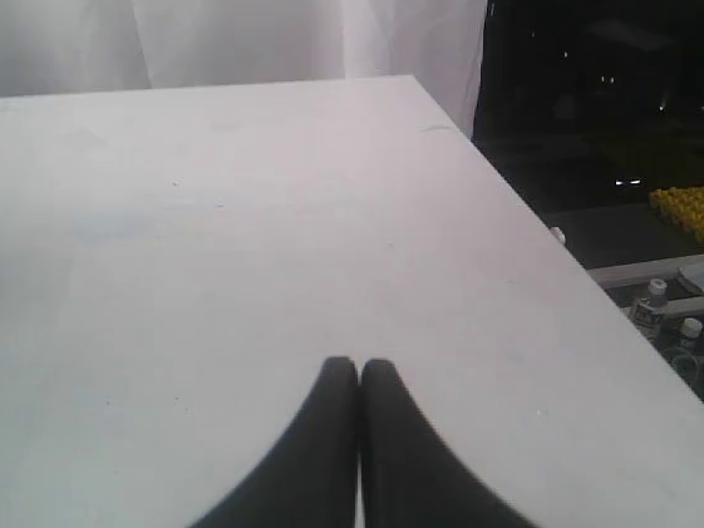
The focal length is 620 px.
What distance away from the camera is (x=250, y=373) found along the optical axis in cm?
35.2

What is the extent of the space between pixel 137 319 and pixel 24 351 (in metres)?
0.06

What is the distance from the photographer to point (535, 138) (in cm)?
207.6

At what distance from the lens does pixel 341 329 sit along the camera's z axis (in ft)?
1.25

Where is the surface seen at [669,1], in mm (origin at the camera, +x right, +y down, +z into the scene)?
(1100, -909, 2129)

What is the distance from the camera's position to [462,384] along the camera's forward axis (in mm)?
345

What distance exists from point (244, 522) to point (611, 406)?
12.13 inches

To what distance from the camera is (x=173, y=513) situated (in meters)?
0.28

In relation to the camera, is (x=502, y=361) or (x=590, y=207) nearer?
(x=502, y=361)

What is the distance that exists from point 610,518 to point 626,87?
2.32 meters

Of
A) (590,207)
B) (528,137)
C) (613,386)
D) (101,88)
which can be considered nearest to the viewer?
(613,386)

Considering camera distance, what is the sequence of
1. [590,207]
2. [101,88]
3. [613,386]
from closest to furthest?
[613,386] < [101,88] < [590,207]

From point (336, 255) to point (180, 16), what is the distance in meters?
0.44

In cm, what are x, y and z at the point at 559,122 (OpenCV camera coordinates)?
(73.6, -50.4, 218.8)

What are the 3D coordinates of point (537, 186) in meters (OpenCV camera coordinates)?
(0.542, -0.228, 1.801)

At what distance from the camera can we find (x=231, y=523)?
0.218 feet

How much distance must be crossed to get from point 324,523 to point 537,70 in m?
2.31

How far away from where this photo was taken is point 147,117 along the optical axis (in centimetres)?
64.5

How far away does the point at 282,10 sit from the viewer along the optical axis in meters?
0.74

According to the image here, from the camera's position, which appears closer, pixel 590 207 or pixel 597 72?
pixel 590 207

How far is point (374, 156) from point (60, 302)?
0.30 metres

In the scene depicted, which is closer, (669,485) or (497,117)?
(669,485)

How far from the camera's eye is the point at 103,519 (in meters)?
0.28
